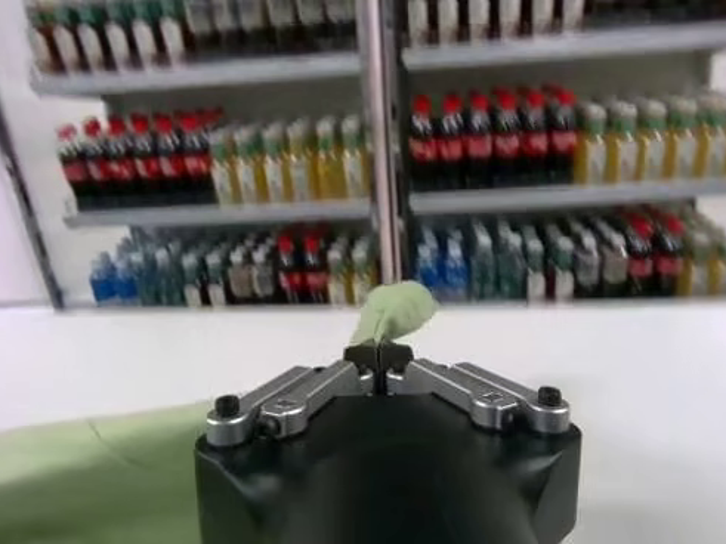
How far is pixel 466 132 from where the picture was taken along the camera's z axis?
1265 mm

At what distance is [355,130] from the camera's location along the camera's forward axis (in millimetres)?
1308

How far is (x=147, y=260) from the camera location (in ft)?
4.902

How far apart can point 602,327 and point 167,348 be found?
405 mm

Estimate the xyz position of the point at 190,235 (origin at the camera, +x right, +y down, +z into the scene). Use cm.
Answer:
(-56.9, -11.9, 165.2)

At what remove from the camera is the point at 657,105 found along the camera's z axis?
117.4 centimetres

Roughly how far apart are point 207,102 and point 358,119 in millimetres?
576

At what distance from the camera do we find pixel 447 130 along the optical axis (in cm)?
126.8

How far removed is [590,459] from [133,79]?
140.2 cm

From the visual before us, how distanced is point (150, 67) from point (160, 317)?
1053mm

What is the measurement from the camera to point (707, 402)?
0.325 meters

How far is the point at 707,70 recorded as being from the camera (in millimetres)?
1419

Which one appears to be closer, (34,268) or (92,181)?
(92,181)

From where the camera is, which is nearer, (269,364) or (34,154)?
(269,364)

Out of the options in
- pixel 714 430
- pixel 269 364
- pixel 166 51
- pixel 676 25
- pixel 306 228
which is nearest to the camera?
pixel 714 430

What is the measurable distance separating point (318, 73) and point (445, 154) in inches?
15.13

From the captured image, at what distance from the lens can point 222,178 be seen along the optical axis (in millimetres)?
1377

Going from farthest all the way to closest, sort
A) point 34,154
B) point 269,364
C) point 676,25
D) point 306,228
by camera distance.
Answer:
point 34,154
point 306,228
point 676,25
point 269,364

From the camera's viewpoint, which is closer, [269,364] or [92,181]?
[269,364]

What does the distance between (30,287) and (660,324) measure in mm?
2704

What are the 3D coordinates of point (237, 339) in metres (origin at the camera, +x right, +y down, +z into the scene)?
(-0.120, 0.065, 0.478)

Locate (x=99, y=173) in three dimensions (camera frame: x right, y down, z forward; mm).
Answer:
(-741, -277, 1422)

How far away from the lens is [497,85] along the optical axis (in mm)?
1467
